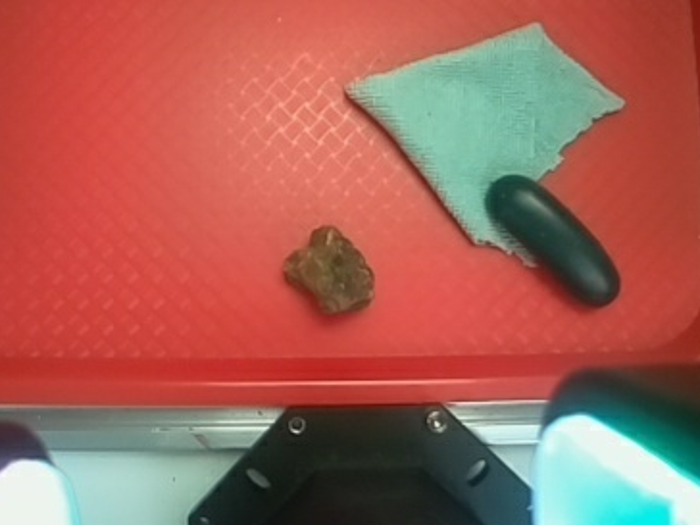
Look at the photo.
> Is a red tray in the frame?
Yep
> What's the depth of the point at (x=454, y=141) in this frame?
That's 288 mm.
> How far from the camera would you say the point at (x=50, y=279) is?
Around 277 mm.
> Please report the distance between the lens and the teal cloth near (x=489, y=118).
It's about 291 mm away.
